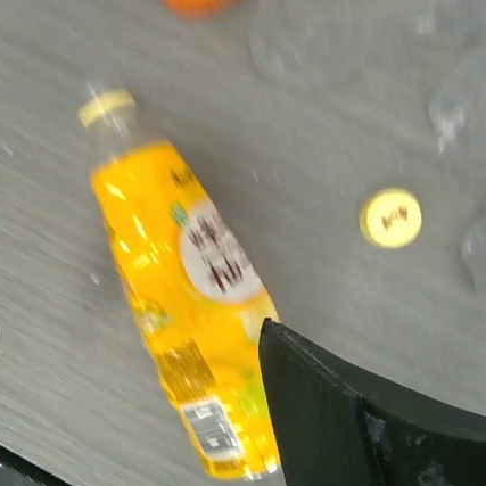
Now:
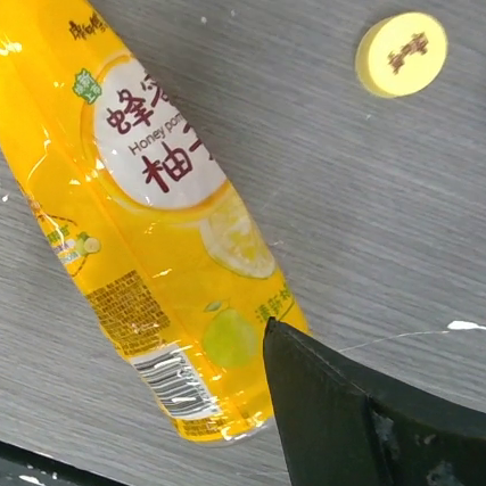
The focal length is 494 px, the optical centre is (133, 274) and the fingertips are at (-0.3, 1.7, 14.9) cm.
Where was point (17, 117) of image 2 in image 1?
[129, 228]
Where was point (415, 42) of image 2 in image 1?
[399, 211]
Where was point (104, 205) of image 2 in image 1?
[179, 294]
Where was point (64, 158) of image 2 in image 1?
[156, 259]
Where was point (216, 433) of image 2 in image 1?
[240, 468]
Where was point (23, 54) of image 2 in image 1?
[140, 189]
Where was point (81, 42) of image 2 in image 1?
[179, 187]
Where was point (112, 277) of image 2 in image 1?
[178, 344]
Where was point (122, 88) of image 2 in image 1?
[202, 219]
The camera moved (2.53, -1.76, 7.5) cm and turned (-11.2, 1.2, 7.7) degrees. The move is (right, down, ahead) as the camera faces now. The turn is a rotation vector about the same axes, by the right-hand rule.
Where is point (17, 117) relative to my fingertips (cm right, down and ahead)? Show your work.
Same point in image 1: (129, 228)
Lens distortion: small
Without the rotation = (129, 228) rotated by (11.2, -1.2, -7.7) degrees = (105, 129)
Parallax in x = 105 − 17 = 88 px
Pixels from centre = 105 − 133 = -28 px
Depth = (focal length × move right − pixels from centre × move ahead) / parallax = (494 × 2.53 − (-28) × 7.5) / 88 = (1249.82 − (-210)) / 88 = 1459.82 / 88 = 16.6 cm
Right of the camera = (x − centre x) × depth / focal length = (17 − 133) × 16.6 / 494 = -3.9 cm
Down from the camera = (y − centre y) × depth / focal length = (117 − 274) × 16.6 / 494 = -5.3 cm
From the fingertips = (right, down, depth) − fingertips = (-3.9, -5.3, 16.6) − (-0.3, 1.7, 14.9) = (-3.6, -7.0, 1.7) cm
Would closing now pinch that exact spot? no
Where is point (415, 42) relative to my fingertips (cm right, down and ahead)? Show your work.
Same point in image 1: (399, 211)
Lens distortion: small
Without the rotation = (399, 211) rotated by (11.2, -1.2, -7.7) degrees = (382, 74)
Parallax in x = 382 − 415 = -33 px
Pixels from centre = 382 − 133 = 249 px
Depth = (focal length × move right − pixels from centre × move ahead) / parallax = (494 × 2.53 − 249 × 7.5) / (-33) = (1249.82 − 1867.5) / (-33) = -617.68 / (-33) = 18.7 cm
Right of the camera ≈ 10.8 cm
Down from the camera ≈ -9.0 cm
From the fingertips = (right, down, depth) − fingertips = (10.8, -9.0, 18.7) − (-0.3, 1.7, 14.9) = (11.1, -10.7, 3.8) cm
Would closing now pinch that exact spot? no
